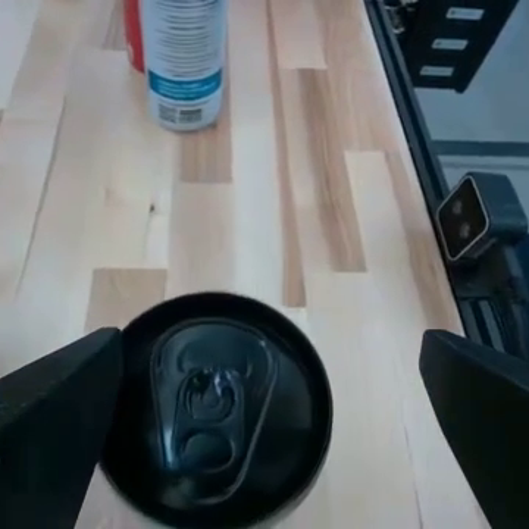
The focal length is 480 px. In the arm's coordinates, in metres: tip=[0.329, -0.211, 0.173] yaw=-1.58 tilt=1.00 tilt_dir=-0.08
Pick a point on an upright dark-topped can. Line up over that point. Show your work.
Upright dark-topped can: at (222, 407)
Going straight down, the gripper lands at: (259, 384)
Offset right in the picture ≈ -0.010 m
Offset up in the picture ≈ -0.006 m
Picture right, in the arm's axes = (cos(yaw), sin(yaw)) = (cos(-1.58), sin(-1.58)) = (-0.009, -1.000)
Picture up, in the arm's axes = (-sin(yaw), cos(yaw)) = (1.000, -0.009)
Move = offset right · picture right + offset up · picture up = -0.010 · (-0.009, -1.000) + (-0.006) · (1.000, -0.009) = (-0.006, 0.010) m
Target = tip + move = (0.329, -0.211) + (-0.006, 0.010) = (0.323, -0.201) m
Length of the move = √((-0.006)² + 0.010²) = 0.012 m
Already lined up (within 0.02 m)? 0.012 < 0.02, so yes
